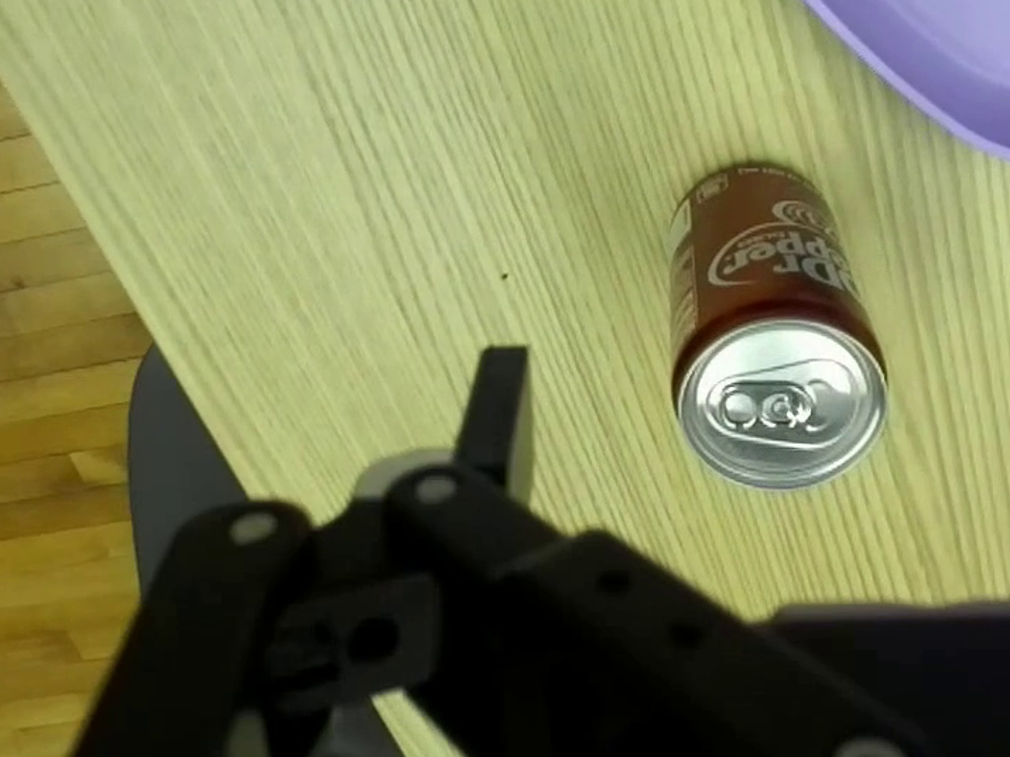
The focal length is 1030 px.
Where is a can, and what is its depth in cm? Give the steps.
Location: (779, 380)
Edges: (673, 328), (869, 324)
Apparent size = sqrt((869 - 673)^2 + (328 - 324)^2) = 196 px
Physical size: about 5.1 cm
Distance = focal length * physical size / apparent size = 1030 * 5.1 / 196 = 26.8 cm
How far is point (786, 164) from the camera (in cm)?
34.7
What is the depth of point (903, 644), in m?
0.089
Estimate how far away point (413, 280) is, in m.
0.372
